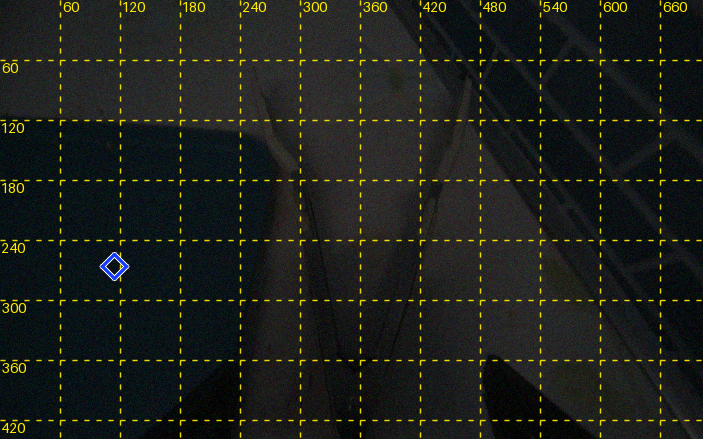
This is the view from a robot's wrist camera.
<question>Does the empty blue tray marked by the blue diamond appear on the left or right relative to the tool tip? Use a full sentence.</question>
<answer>Aligning the TCP with the empty blue tray marked by the blue diamond requires a shift to the left.</answer>
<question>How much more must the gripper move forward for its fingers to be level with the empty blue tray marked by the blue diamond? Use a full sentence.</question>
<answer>Measured along the approach axis, the fingertips are short of the empty blue tray marked by the blue diamond by 2.3 inches.</answer>
